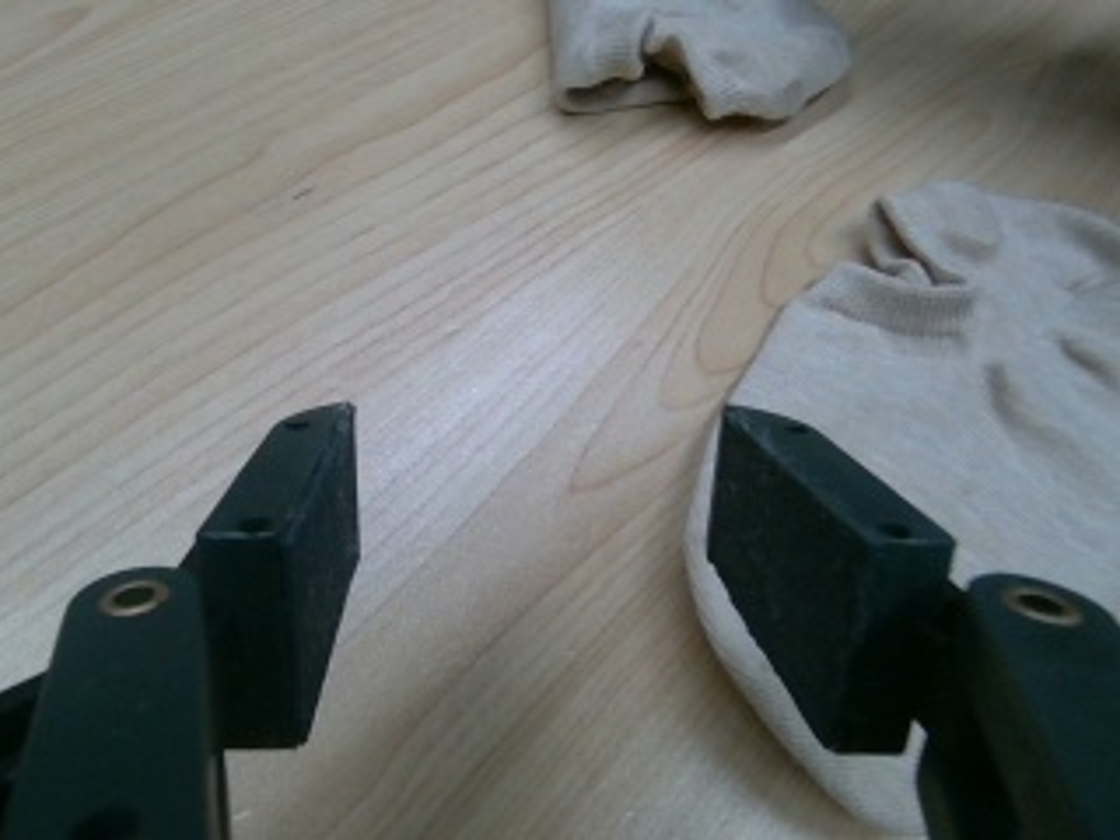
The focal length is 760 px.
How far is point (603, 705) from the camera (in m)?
0.134
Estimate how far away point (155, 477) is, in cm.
15.3
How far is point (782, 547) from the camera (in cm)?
8.4
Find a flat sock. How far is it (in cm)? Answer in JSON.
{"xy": [985, 390], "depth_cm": 17.1}
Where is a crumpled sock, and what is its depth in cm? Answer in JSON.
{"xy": [701, 47], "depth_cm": 22.4}
